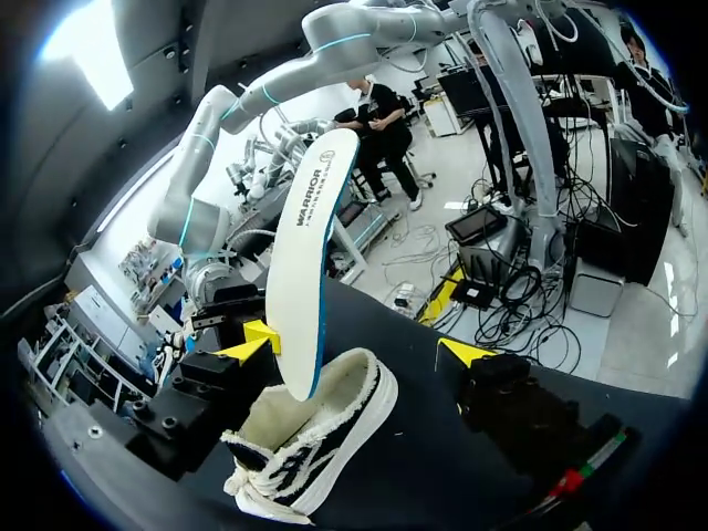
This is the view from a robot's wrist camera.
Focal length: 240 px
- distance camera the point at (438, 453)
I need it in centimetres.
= 14.9
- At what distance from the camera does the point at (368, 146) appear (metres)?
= 2.314
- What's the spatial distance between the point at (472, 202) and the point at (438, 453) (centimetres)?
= 184.7
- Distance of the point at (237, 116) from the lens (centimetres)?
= 50.2
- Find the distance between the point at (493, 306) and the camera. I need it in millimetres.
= 882
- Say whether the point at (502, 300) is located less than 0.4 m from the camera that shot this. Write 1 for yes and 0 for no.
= 0
